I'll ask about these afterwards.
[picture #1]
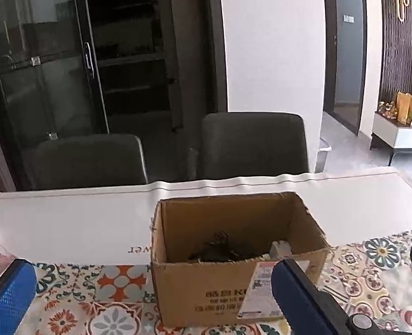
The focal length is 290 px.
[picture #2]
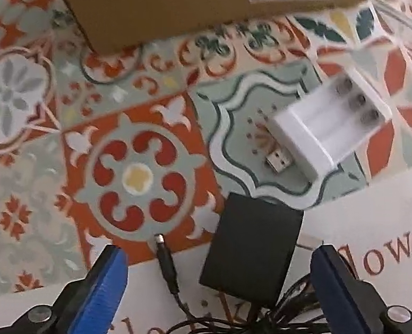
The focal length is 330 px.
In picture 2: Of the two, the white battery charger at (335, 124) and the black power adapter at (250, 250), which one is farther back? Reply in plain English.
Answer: The farther one is the white battery charger.
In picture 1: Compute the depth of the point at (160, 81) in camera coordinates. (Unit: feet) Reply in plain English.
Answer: About 10.9 ft from the camera.
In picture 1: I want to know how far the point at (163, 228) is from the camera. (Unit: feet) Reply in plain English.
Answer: It's roughly 1.6 ft from the lens.
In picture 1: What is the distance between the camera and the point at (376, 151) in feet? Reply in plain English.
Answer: That's 8.6 ft.
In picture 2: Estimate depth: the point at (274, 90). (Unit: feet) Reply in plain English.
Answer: It's roughly 0.7 ft from the lens.
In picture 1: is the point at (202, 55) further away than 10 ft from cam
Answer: No
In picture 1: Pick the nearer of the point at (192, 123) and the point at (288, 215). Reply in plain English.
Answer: The point at (288, 215) is nearer.
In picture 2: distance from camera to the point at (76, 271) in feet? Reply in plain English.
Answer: About 0.6 ft.
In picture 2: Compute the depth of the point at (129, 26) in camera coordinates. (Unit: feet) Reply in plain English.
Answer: Depth: 0.7 ft.
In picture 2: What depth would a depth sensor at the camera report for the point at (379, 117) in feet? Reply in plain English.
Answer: Around 0.6 ft.
